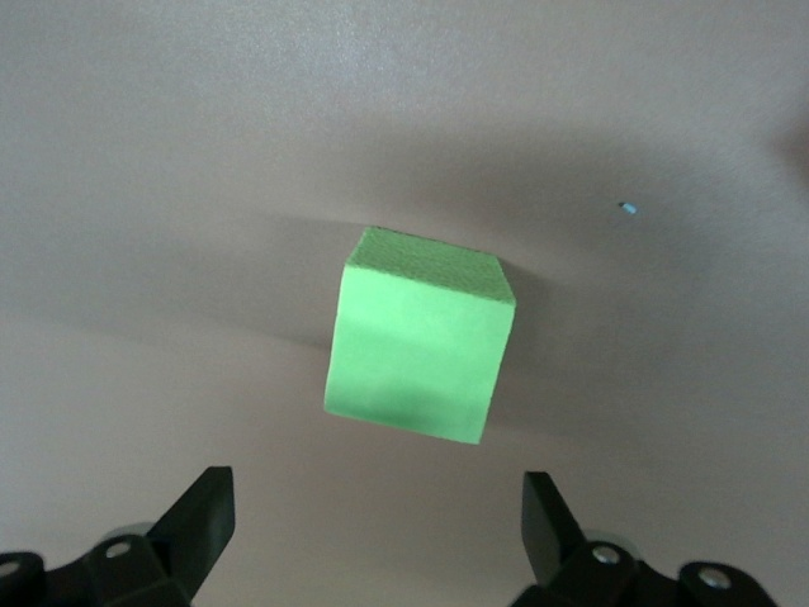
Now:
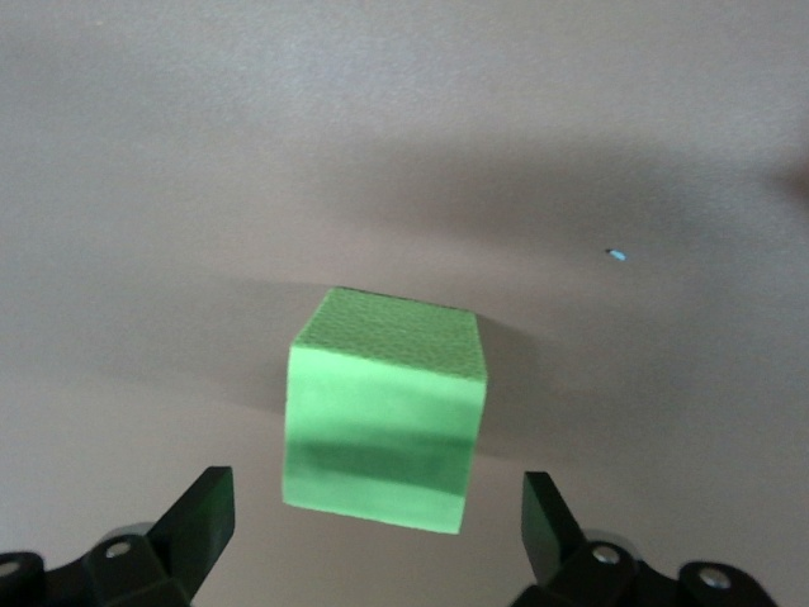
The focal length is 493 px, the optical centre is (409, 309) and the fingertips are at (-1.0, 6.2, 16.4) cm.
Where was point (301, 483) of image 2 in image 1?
[342, 393]
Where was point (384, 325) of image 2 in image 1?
[420, 257]
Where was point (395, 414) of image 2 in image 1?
[433, 331]
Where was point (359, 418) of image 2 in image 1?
[400, 334]
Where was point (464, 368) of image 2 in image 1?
[496, 293]
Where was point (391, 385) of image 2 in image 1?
[431, 304]
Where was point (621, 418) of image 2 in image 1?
[621, 358]
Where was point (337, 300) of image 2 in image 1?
[376, 236]
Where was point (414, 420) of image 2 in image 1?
[449, 336]
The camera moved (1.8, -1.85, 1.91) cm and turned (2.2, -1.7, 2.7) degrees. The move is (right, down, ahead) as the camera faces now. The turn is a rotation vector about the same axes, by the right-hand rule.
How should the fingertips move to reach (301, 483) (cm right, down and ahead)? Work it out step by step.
Same point in image 1: (342, 393)
Lens distortion: small
Corrected for the turn = (342, 393) rotated by (-2.2, 1.7, -2.7) degrees = (361, 415)
Shift in y = 415 − 483 = -68 px
Pixels from centre = 415 − 309 = 106 px
Depth = (focal length × move down − pixels from centre × move ahead) / shift = (493 × (-1.85) − 106 × 1.91) / (-68) = (-912.05 − 202.46) / (-68) = -1114.51 / (-68) = 16.4 cm
Right of the camera = (x − centre x) × depth / focal length = (301 − 409) × 16.4 / 493 = -3.6 cm
Down from the camera = (y − centre y) × depth / focal length = (483 − 309) × 16.4 / 493 = 5.8 cm
Offset = (right, down, depth) − fingertips = (-3.6, 5.8, 16.4) − (-1.0, 6.2, 16.4) = (-2.6, -0.4, 0.0) cm
Between the fingers? maybe
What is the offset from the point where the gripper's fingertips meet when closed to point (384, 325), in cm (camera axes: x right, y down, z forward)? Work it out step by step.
Same point in image 1: (420, 257)
Lens distortion: small
Corrected for the turn = (420, 257) rotated by (-2.2, 1.7, -2.7) degrees = (433, 275)
Shift in y = 275 − 325 = -50 px
Pixels from centre = 275 − 309 = -34 px
Depth = (focal length × move down − pixels from centre × move ahead) / shift = (493 × (-1.85) − (-34) × 1.91) / (-50) = (-912.05 − (-64.94)) / (-50) = -847.11 / (-50) = 16.9 cm
Right of the camera = (x − centre x) × depth / focal length = (384 − 409) × 16.9 / 493 = -0.9 cm
Down from the camera = (y − centre y) × depth / focal length = (325 − 309) × 16.9 / 493 = 0.5 cm
Offset = (right, down, depth) − fingertips = (-0.9, 0.5, 16.9) − (-1.0, 6.2, 16.4) = (0.1, -5.7, 0.5) cm
Between the fingers? no
